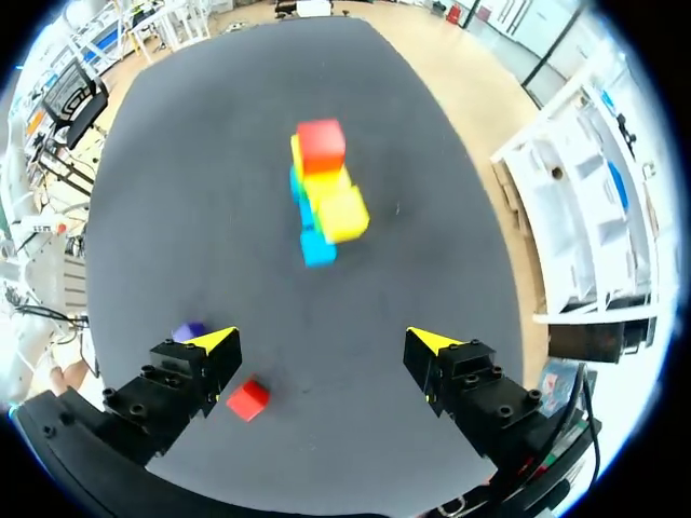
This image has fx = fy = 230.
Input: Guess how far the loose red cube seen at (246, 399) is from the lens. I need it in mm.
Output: Estimated at 181 mm.
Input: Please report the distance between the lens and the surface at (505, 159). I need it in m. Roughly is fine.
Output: It's roughly 1.04 m from the lens.
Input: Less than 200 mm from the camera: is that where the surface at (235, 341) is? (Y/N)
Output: Y.
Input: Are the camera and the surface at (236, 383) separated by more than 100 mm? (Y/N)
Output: Y.
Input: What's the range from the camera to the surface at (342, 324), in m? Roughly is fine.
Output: It's roughly 0.23 m from the lens.
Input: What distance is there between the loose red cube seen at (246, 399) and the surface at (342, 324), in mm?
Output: Roughly 131 mm in a straight line.
